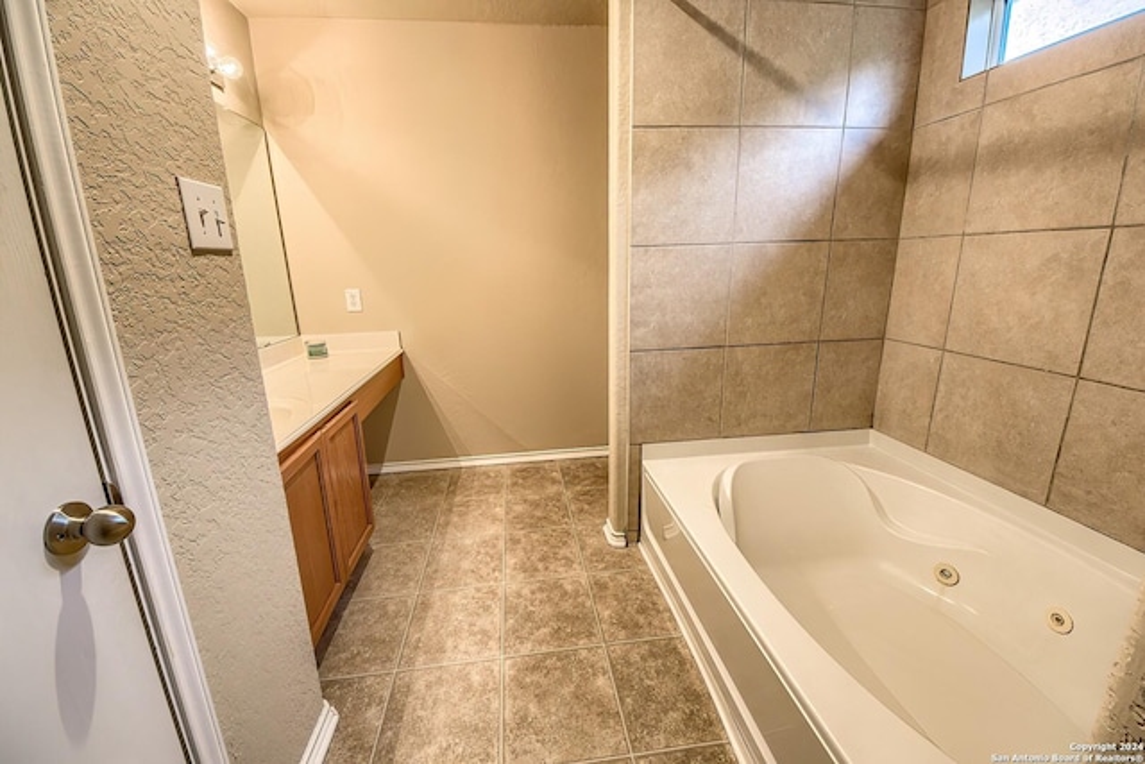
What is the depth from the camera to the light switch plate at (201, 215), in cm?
78.3
